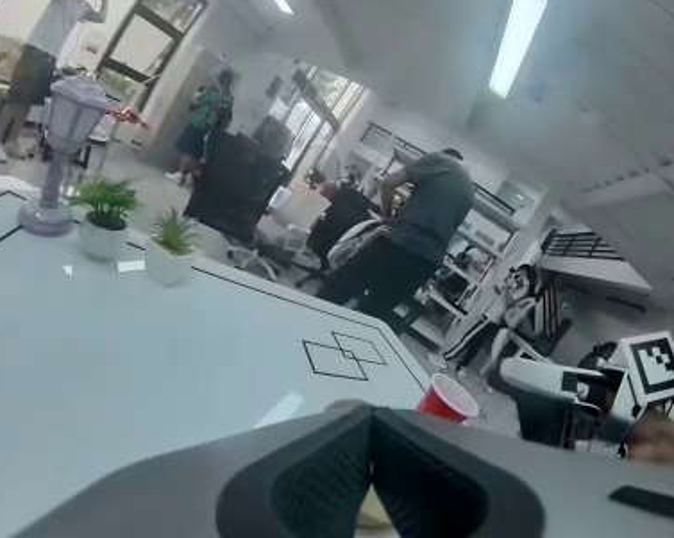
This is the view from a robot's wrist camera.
Query: The cup at pixel [447, 401] is how far from the camera? Reply in plain English.
Result: It's roughly 27.9 centimetres from the lens.
Query: What's the range from the camera to the point at [197, 84]? Reply in plain English.
Result: Depth: 327.7 centimetres.
Query: nearer the camera? the point at [462, 172] or the point at [317, 501]
Reply in plain English.
Result: It looks like the point at [317, 501] is nearer.
Query: Going by depth from the camera, is the point at [580, 83] the nearer one relative to the point at [560, 181]? Write 1 for yes and 0 for no.
Result: 1
